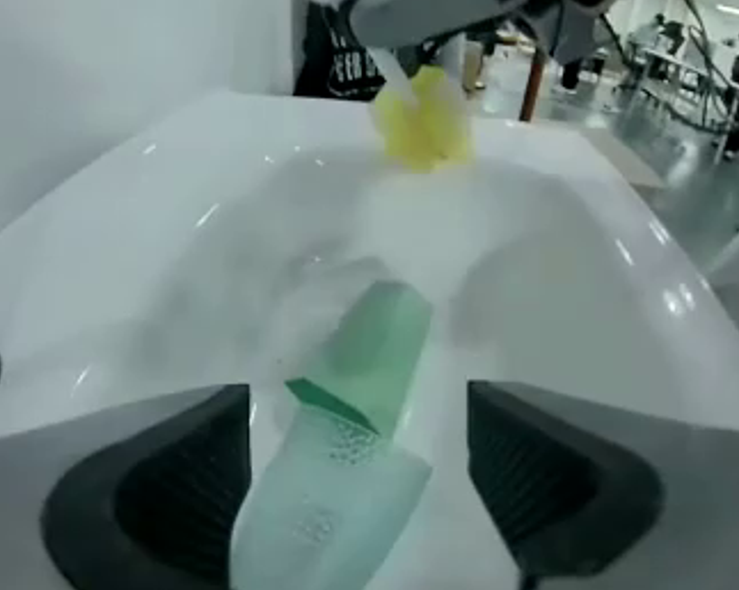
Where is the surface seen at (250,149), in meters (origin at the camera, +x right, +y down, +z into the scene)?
(-0.096, -0.113, 0.246)

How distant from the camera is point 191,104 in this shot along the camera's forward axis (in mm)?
290

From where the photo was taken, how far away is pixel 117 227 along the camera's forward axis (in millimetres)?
174

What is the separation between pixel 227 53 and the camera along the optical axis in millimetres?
325

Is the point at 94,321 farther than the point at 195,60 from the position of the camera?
No

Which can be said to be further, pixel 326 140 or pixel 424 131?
pixel 326 140

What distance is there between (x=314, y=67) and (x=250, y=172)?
323 millimetres

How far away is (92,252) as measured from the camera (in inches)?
6.28

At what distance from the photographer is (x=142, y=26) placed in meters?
0.203

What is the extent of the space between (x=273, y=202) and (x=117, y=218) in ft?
0.329

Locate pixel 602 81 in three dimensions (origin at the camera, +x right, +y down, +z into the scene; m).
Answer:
(3.173, -2.666, 3.470)

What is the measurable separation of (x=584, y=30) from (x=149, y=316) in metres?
0.271

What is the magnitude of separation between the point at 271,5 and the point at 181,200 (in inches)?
15.20

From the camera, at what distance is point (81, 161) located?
20.3cm

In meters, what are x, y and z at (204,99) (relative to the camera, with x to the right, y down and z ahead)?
(-0.176, -0.200, 0.299)

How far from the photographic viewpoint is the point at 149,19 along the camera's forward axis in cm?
20.6

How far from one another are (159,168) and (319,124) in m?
0.144

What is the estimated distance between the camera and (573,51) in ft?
0.472

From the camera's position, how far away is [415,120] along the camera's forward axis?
17.4 centimetres

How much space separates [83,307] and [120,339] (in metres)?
0.028

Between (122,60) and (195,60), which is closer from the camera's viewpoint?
(122,60)

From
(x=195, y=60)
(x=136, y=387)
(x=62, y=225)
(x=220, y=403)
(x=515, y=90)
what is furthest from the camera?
(x=515, y=90)

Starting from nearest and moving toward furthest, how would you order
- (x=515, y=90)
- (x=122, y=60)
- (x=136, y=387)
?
(x=136, y=387)
(x=122, y=60)
(x=515, y=90)
